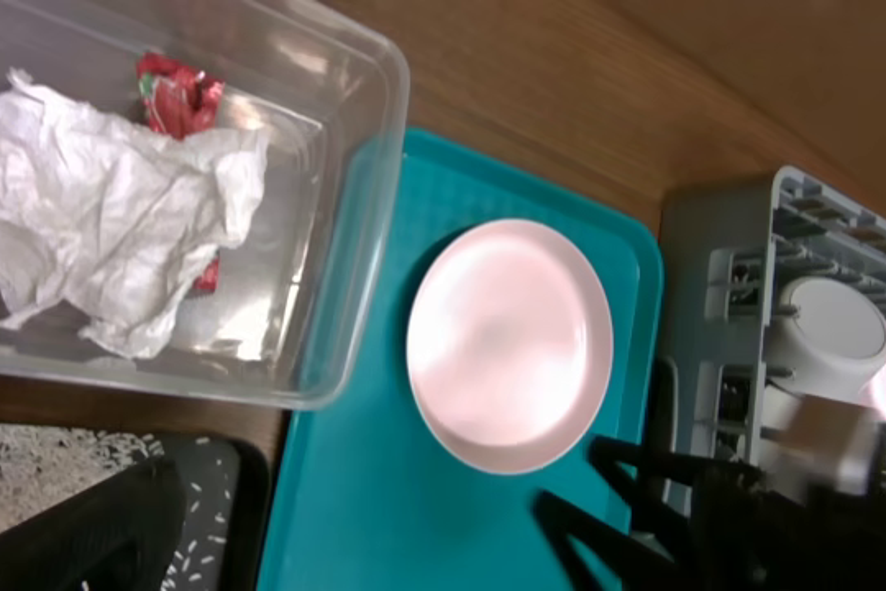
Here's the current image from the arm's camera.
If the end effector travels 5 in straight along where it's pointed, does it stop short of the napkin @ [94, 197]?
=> yep
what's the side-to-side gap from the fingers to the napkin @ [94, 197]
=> 165 mm left
